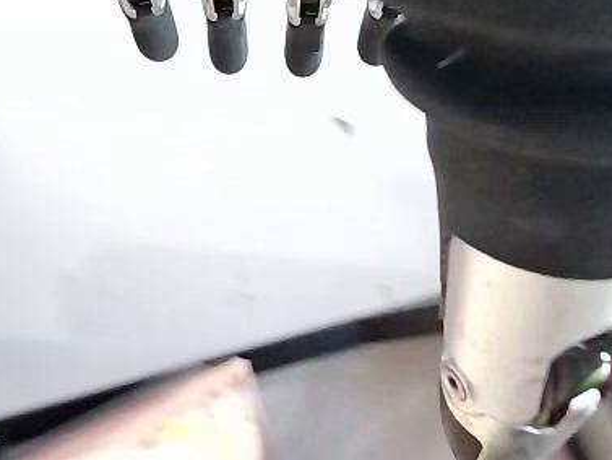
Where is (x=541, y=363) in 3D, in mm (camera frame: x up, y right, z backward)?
(-28, 50, -111)

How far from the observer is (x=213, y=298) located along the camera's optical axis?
0.74m

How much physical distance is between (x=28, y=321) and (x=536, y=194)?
30.74 inches

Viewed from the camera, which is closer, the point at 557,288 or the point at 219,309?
the point at 557,288

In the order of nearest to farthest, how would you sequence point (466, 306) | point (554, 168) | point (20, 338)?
point (554, 168), point (466, 306), point (20, 338)

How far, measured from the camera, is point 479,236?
0.311 feet

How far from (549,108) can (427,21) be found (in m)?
0.02

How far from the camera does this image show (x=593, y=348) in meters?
0.11

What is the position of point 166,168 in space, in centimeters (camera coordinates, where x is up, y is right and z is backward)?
(9.9, -22.3, -76.5)

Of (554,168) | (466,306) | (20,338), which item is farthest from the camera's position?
(20,338)

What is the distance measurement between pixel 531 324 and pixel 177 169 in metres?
0.72

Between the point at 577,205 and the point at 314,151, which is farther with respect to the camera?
the point at 314,151

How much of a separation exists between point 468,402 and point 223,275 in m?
0.64

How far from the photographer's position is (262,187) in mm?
778

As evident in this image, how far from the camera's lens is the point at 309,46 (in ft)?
0.56

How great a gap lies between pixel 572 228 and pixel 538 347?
0.03 metres

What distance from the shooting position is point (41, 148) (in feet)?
2.45

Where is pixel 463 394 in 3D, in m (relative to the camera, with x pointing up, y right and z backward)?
(-0.041, 0.039, -0.130)

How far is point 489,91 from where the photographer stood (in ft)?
0.23

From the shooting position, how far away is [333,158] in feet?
2.62

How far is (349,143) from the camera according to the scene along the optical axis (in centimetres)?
80.8

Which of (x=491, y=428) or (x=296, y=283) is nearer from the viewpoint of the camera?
(x=491, y=428)

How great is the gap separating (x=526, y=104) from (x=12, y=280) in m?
0.80
